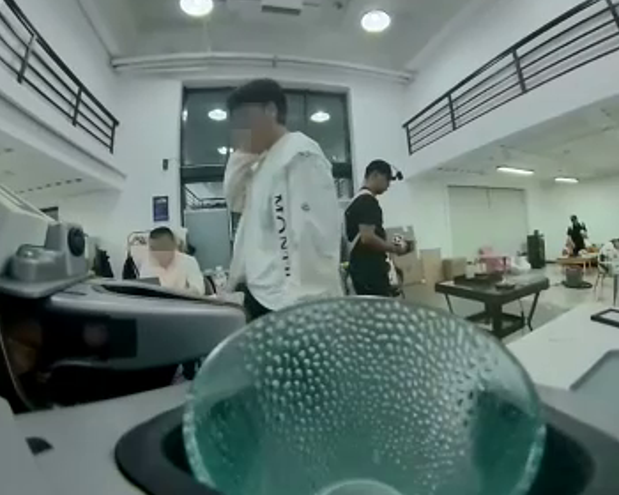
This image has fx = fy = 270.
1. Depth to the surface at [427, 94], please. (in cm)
The depth is 487.4 centimeters.
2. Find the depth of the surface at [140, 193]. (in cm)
About 469.5 centimeters.
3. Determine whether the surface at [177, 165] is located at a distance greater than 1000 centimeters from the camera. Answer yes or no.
No
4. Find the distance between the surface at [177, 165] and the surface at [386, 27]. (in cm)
About 476.2 centimeters apart.
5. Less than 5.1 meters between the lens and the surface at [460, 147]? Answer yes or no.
Yes
